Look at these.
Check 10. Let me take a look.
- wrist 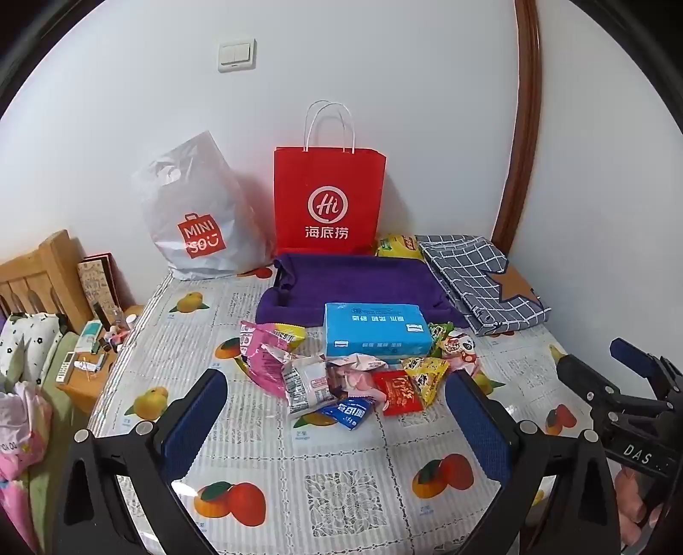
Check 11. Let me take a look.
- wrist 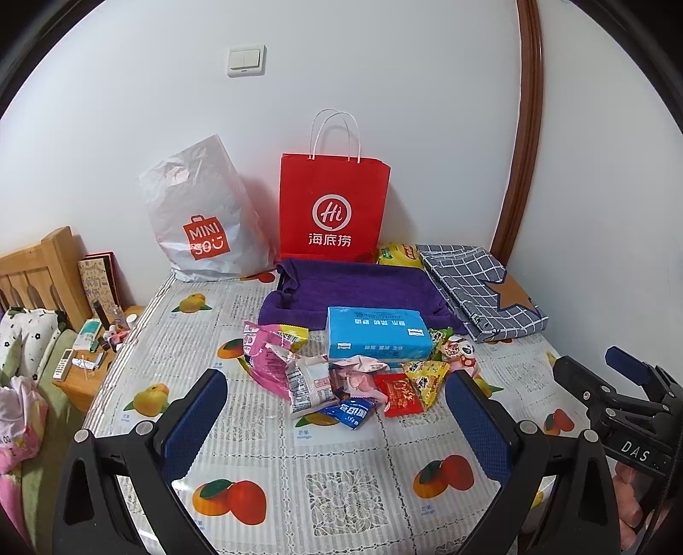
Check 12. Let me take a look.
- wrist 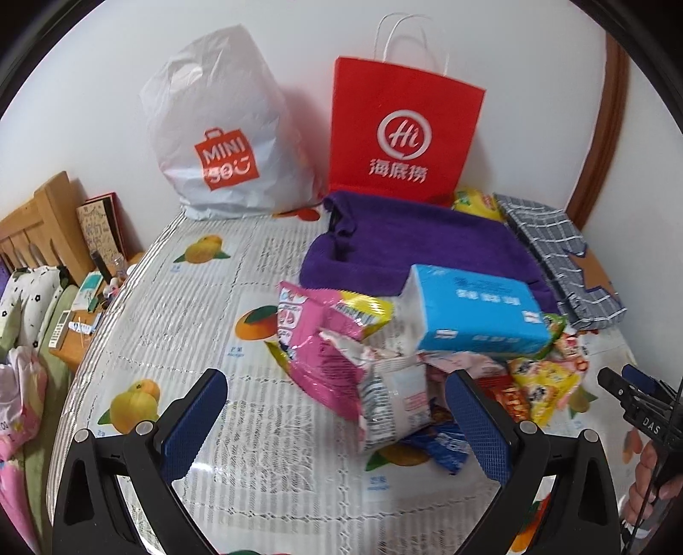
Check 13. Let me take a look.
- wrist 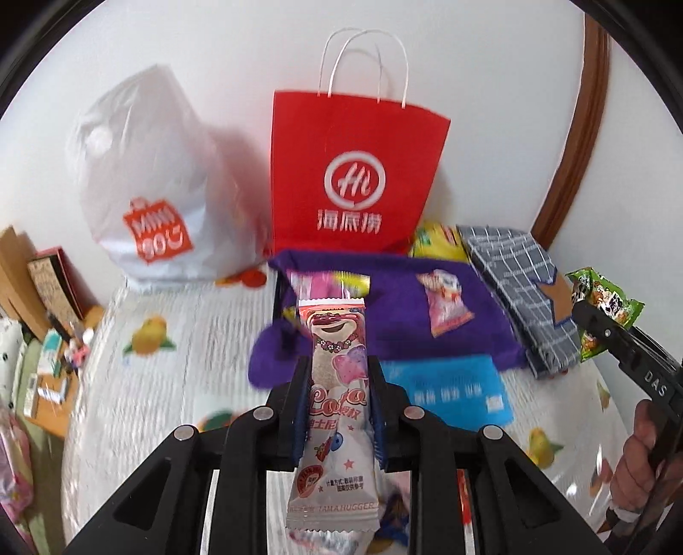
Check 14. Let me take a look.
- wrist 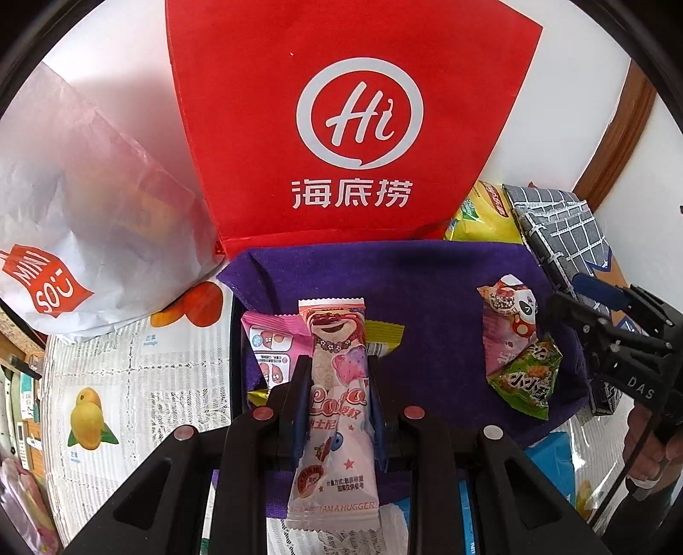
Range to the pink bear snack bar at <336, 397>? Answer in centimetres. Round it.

9 centimeters

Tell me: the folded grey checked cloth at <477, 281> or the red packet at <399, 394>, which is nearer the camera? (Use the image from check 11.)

The red packet

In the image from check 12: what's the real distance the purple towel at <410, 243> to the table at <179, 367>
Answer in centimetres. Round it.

35 centimeters

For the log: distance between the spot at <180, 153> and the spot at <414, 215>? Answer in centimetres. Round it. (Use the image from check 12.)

41 centimeters

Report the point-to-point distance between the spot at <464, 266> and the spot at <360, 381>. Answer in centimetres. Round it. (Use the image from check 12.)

28 centimeters

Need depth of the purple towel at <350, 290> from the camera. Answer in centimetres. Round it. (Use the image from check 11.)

57 centimeters

